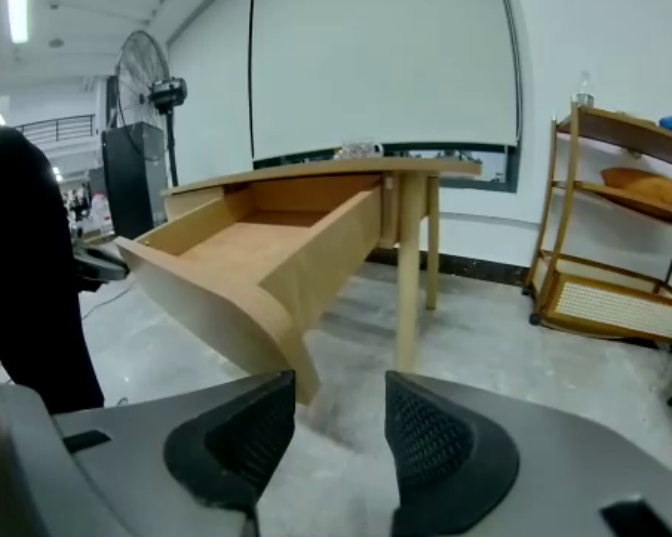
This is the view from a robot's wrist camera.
How far back from the lens is the surface at (515, 120)? A rough figure will do.
Approximately 742 mm
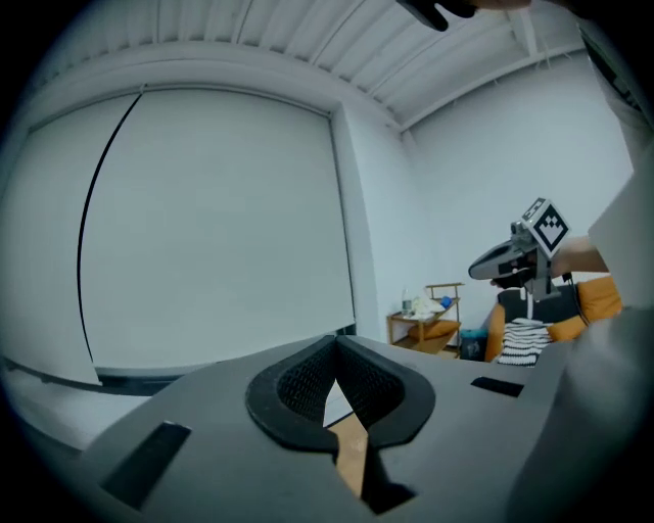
How far back from the lens is the surface at (372, 146)? A rough figure will do.
Approximately 1164 mm
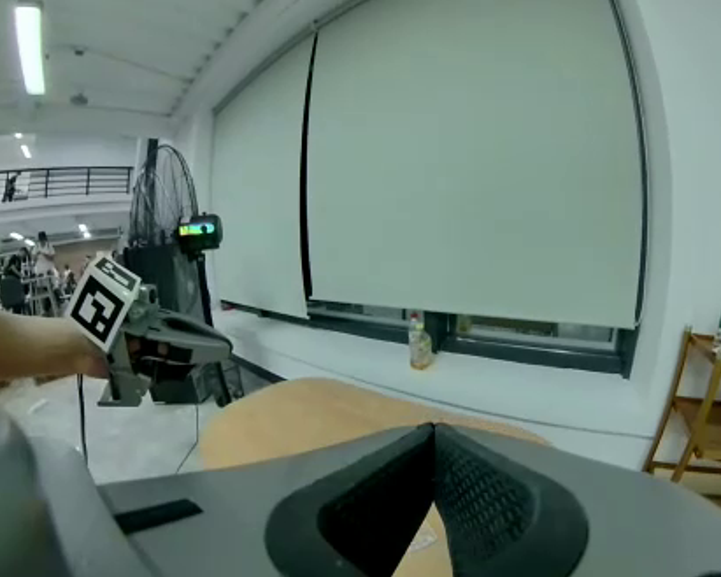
How far back from the lens is the surface at (671, 316)? A rough figure will do.
Approximately 415 mm
